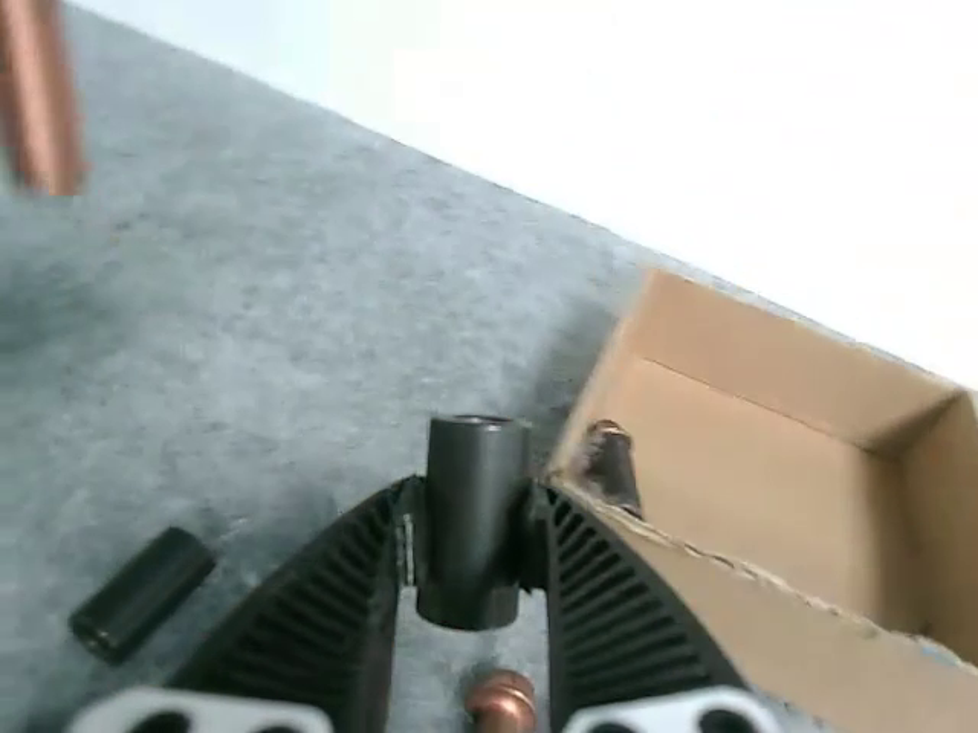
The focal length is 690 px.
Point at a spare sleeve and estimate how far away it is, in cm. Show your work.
Position in the image: (141, 594)
Endpoints: (119, 569), (167, 617)
Size in the image = sqrt((167 - 119)^2 + (617 - 569)^2) = 68 px
Actual size ≈ 1.9 cm
Depth = focal length * actual size / size in the image = 690 * 1.9 / 68 = 19.3 cm
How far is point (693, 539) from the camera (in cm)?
28.2
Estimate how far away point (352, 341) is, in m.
0.302
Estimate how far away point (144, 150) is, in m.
0.375
